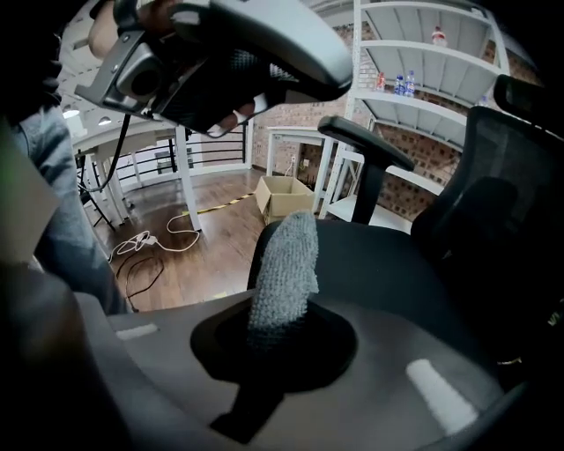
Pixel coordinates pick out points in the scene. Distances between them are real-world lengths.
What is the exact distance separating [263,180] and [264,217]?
0.997ft

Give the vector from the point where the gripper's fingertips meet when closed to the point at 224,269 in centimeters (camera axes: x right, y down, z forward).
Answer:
(-29.1, 20.5, 56.1)

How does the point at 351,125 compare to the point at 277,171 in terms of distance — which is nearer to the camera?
the point at 351,125

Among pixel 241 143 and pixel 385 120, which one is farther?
pixel 241 143

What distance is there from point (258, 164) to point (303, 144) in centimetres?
124.1

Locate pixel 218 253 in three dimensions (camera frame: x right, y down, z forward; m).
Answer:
(-0.368, 0.189, 0.760)

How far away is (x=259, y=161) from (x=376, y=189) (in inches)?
107.35

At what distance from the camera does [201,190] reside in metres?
1.545

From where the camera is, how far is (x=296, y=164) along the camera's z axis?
1862 millimetres

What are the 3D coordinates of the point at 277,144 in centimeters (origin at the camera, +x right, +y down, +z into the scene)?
(-3.8, -133.7, 210.6)

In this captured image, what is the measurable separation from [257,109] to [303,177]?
195.0 cm

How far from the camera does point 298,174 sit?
6.428 feet

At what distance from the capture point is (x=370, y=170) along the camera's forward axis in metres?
0.233

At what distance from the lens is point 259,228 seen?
3.316 feet

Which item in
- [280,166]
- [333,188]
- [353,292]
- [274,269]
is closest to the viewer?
[274,269]

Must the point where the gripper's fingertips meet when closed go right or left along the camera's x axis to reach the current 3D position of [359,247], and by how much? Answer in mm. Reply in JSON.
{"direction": "right", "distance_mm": 139}

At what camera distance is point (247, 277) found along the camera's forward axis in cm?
65.4

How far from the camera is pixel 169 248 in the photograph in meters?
0.715

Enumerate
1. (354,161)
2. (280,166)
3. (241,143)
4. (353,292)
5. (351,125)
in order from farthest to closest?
(241,143) → (280,166) → (354,161) → (351,125) → (353,292)

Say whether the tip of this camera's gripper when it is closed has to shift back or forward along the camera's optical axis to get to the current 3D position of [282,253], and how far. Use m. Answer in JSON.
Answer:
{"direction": "back", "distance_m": 0.024}

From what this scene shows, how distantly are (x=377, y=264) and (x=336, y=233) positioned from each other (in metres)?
0.083

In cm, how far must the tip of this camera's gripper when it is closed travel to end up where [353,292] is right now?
10.2

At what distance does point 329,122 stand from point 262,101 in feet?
0.447

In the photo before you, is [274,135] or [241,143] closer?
[274,135]

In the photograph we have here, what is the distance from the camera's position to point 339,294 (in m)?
0.131

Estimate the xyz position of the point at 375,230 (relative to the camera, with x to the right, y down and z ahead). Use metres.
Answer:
(0.210, 0.018, 0.253)

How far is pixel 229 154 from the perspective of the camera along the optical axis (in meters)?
2.513
